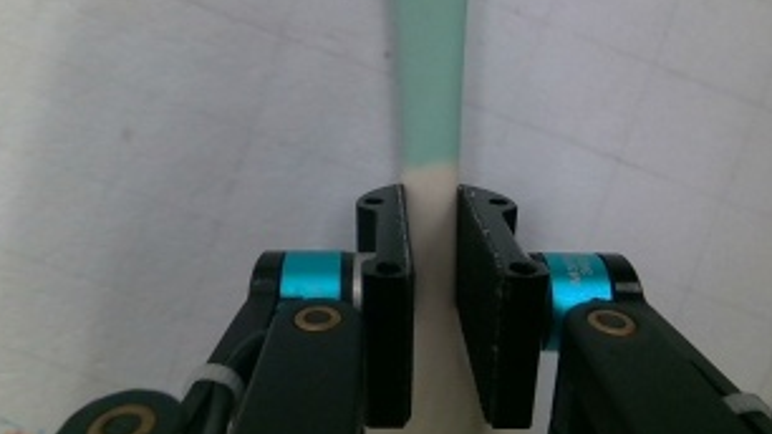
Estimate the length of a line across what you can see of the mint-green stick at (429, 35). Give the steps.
Physical span ≈ 1.3 cm
Opposite edges: (394, 35), (465, 35)
Apparent span = 465 - 394 = 71 px
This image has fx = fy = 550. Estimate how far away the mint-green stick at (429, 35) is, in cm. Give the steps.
Depth = focal length · physical span / apparent span = 550 · 1.3 / 71 = 10.1 cm
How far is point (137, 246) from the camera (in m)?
0.111
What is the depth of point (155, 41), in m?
0.108
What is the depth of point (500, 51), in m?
0.109
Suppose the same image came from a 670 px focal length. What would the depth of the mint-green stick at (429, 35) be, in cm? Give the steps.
Depth = focal length · physical span / apparent span = 670 · 1.3 / 71 = 12.3 cm
